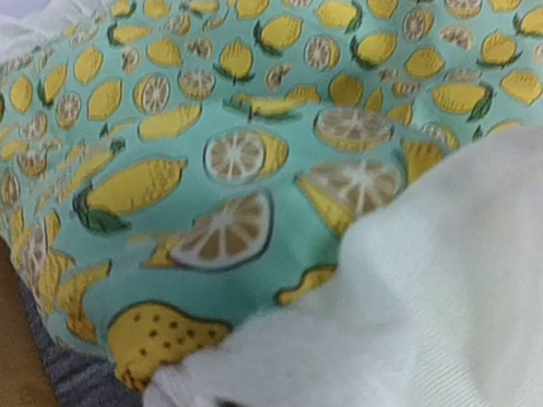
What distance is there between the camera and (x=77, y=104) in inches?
8.63

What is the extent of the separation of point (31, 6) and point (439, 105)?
1.583 ft

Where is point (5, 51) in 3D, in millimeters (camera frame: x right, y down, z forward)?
(-204, -113, 273)

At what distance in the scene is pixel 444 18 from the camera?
196mm

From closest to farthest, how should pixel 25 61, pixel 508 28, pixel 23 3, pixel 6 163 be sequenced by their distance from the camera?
pixel 508 28, pixel 6 163, pixel 25 61, pixel 23 3

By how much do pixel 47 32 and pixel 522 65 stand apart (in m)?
0.316

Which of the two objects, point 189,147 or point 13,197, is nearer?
point 189,147

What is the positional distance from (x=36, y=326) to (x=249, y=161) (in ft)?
0.631

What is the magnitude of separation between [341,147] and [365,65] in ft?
0.469

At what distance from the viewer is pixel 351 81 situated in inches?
8.92

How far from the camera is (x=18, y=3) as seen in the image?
412mm

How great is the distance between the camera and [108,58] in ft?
0.742

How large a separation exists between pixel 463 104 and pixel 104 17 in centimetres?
22.4

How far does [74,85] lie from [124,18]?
0.183ft

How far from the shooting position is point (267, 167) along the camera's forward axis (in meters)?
0.099

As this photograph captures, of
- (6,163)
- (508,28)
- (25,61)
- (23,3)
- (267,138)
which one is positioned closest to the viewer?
(267,138)

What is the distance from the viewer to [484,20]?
0.617 feet

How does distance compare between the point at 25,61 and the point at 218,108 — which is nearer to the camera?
the point at 218,108

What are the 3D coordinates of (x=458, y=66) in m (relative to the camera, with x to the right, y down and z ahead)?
(0.090, -0.067, 0.190)

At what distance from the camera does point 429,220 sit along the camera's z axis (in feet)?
0.198

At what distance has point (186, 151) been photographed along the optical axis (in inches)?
4.18

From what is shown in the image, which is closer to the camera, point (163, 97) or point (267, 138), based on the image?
point (267, 138)

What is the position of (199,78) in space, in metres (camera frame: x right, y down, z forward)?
(-0.039, -0.066, 0.224)
